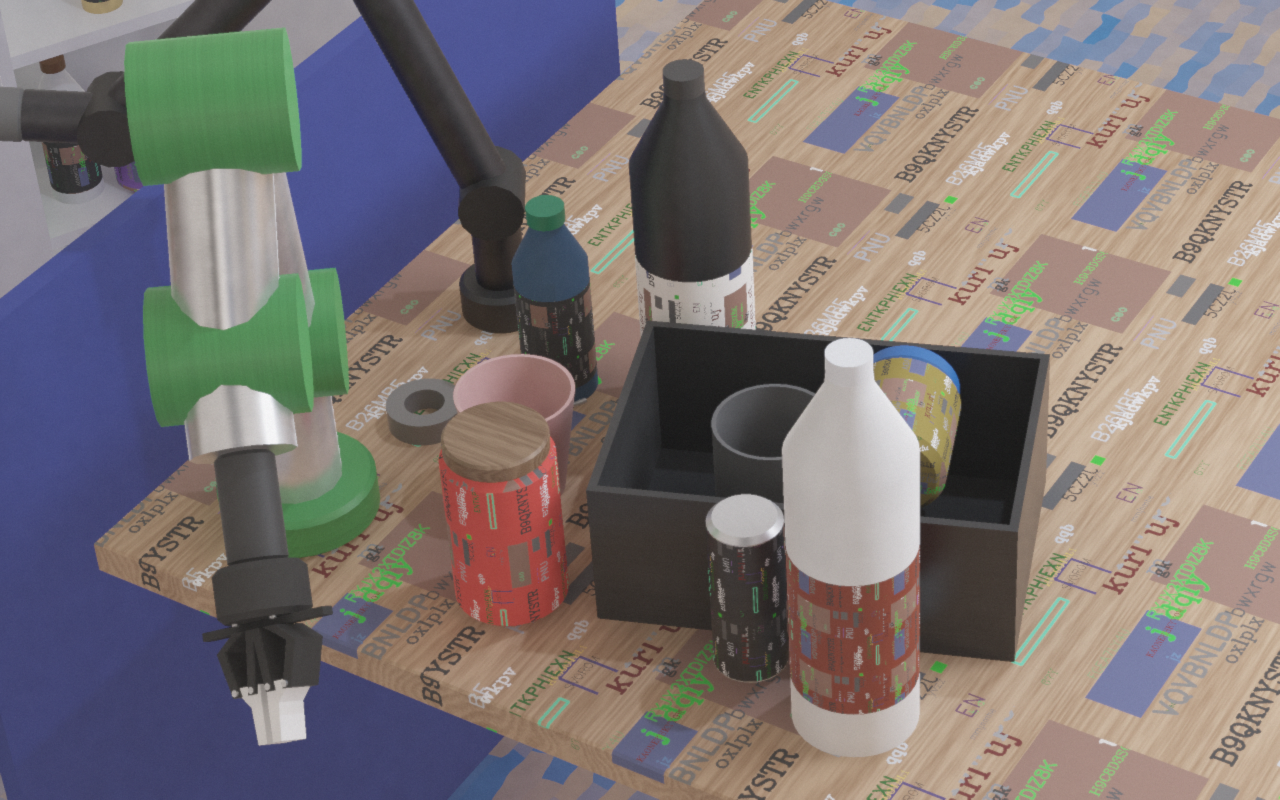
The bottle near (555, 294) is how far from the camera?
~7.5 ft
Depth to the spot at (986, 746), please.
~6.7 ft
Not the pixel distance, the real one: how far is the spot at (834, 708) from the bottle near (555, 294)?
~1.5 ft
What distance is the spot at (256, 457) from the camera at?
~6.4 ft
How far does the spot at (880, 730) lie from the point of view of this shot?
~6.6 ft
The spot at (549, 336) is how far from the camera?
~7.6 ft
i need the depth for the spot at (1013, 649)
~6.8 ft
